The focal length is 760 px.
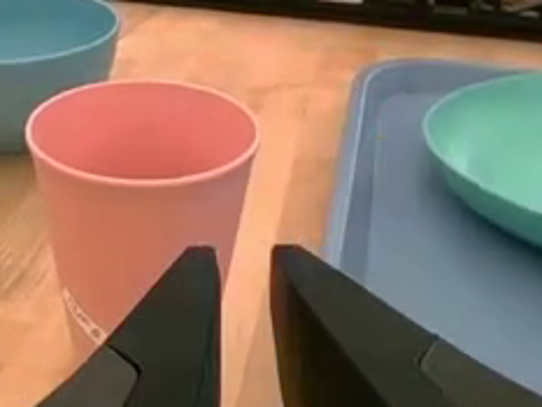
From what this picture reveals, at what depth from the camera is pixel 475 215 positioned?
0.438m

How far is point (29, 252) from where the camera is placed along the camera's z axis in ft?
1.187

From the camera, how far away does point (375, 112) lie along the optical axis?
1.761ft

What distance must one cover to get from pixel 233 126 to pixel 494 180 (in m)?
0.246

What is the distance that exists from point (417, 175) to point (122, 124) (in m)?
0.233

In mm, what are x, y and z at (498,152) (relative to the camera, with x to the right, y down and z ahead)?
(141, -33, 493)

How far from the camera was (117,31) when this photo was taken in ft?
1.447

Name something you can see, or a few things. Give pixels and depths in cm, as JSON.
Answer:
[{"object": "pink cup", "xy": [143, 205], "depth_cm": 23.4}]

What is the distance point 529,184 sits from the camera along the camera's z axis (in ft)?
1.564

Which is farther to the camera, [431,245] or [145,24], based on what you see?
[145,24]

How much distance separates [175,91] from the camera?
0.955 feet

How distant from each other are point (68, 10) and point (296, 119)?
0.175 metres

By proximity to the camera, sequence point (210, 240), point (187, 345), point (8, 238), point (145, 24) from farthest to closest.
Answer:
point (145, 24)
point (8, 238)
point (210, 240)
point (187, 345)

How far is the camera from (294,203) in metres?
0.429

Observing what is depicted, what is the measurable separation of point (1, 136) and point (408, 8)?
1.407ft

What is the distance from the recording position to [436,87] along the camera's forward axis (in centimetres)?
58.8

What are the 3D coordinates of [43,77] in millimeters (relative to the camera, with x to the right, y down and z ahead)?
(-127, -70, 403)

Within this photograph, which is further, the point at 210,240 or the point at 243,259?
the point at 243,259
